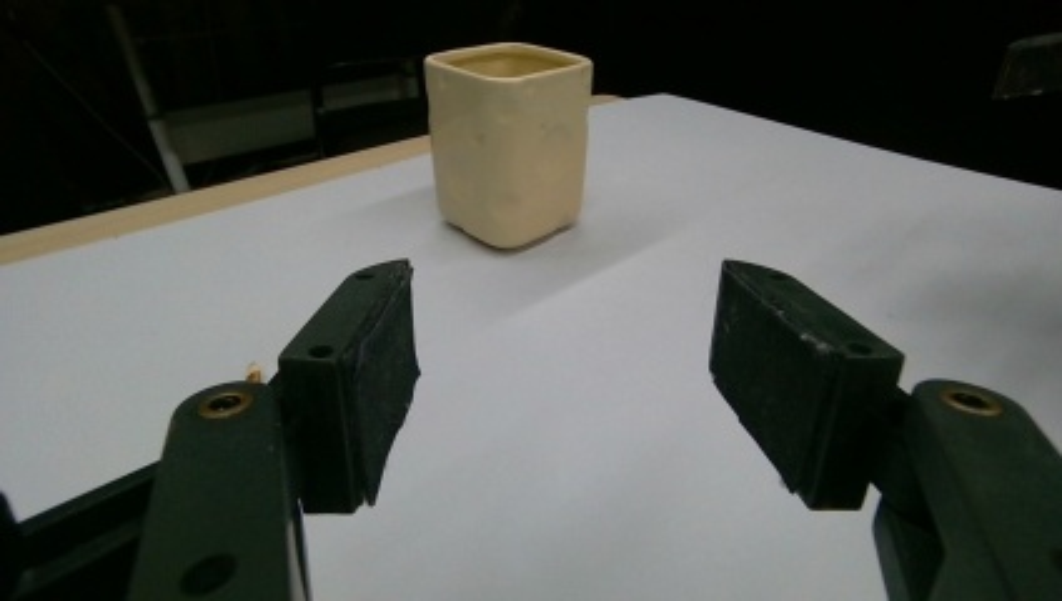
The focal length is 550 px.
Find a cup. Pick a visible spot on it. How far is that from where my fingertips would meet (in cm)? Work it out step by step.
Where the fingertips would meet: pixel (555, 277), depth ≈ 10.8 cm
Cup: pixel (507, 88), depth ≈ 29.0 cm
Forward = object depth - fingertip depth = 29.0 - 10.8 = 18.2 cm
Right of the fingertips ≈ -1.8 cm
Down from the fingertips ≈ -10.9 cm
Total distance = sqrt(forward^2 + right^2 + down^2) = sqrt(18.2^2 + (-1.8)^2 + (-10.9)^2) = 21.3 cm
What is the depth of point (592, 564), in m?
0.186
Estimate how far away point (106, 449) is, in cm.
22.2
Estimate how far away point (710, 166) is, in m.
0.485
